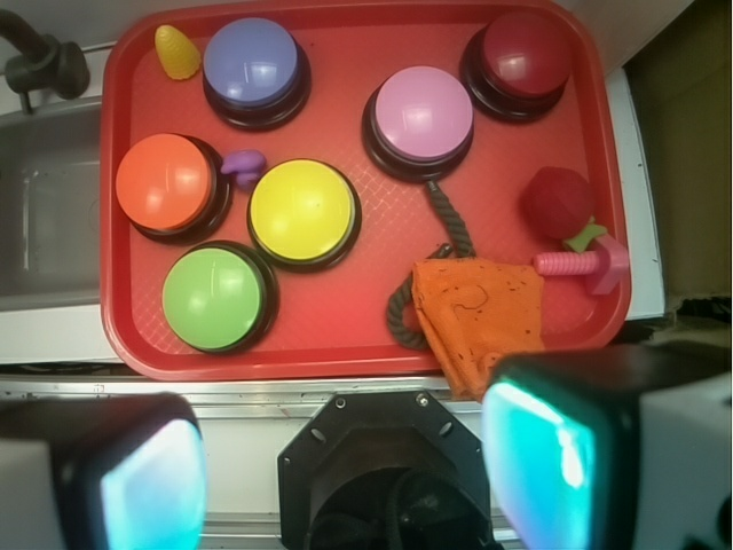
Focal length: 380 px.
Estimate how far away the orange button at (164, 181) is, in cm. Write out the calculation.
True size ≈ 6.8 cm
Opposite edges: (164, 134), (164, 229)
Size in the image = 229 - 134 = 95 px
Distance from the camera = focal length × true size / size in the image = 380 × 6.8 / 95 = 27.2 cm
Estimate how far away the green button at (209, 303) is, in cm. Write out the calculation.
True size ≈ 7.1 cm
Opposite edges: (189, 344), (234, 254)
Size in the image = √((234 - 189)² + (344 - 254)²) = 101 px
Distance from the camera = focal length × true size / size in the image = 380 × 7.1 / 101 = 26.7 cm
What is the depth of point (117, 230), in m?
0.289
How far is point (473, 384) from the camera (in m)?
0.253
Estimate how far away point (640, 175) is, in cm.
31.2
